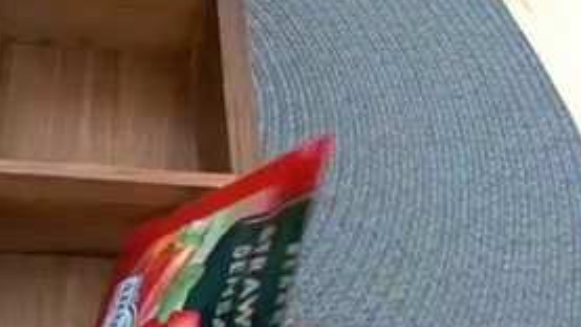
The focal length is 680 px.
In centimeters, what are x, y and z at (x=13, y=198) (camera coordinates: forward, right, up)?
(15.1, -6.4, -0.8)

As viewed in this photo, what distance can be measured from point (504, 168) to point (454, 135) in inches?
0.81

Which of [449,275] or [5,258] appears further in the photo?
[449,275]

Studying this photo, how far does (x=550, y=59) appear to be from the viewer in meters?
0.300

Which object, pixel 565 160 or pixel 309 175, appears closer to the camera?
pixel 309 175

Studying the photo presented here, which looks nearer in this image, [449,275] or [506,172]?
[449,275]

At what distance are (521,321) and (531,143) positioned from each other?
0.244 ft

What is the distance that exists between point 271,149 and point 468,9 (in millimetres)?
120

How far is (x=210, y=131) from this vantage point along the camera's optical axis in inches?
7.49

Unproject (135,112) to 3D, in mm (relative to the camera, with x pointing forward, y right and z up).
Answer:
(212, -49, 16)

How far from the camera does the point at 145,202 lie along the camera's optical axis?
0.158m

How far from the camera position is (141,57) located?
223 mm

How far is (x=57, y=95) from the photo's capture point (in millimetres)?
208

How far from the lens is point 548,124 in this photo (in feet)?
0.899

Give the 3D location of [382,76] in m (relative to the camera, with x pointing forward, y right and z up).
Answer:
(0.264, 0.032, 0.031)

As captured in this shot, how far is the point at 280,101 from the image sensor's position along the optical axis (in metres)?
0.243

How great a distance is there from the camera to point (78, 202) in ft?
0.509

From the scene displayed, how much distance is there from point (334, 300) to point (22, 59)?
12.3 centimetres

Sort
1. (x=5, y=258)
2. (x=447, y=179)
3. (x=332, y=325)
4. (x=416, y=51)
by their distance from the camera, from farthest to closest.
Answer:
(x=416, y=51)
(x=447, y=179)
(x=332, y=325)
(x=5, y=258)

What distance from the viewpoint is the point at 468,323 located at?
212 mm

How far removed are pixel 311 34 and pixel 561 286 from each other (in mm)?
123

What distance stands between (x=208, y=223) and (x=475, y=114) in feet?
0.536

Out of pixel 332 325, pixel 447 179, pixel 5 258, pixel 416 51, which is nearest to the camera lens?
pixel 5 258
